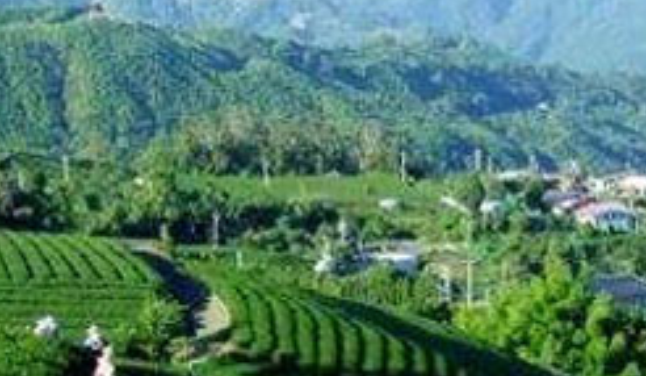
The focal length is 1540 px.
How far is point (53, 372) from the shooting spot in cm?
3712

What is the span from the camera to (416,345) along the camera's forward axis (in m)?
69.9

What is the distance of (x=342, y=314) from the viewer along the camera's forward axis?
73544mm

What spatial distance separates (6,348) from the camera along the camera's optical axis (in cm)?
3783

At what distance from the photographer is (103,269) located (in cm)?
7723

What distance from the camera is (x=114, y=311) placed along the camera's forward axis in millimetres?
65961

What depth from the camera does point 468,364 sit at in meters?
69.6

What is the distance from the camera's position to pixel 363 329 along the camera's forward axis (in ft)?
233

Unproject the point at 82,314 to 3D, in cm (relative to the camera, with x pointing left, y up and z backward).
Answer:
(1022, -536, -6498)

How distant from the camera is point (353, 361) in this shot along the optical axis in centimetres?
6496
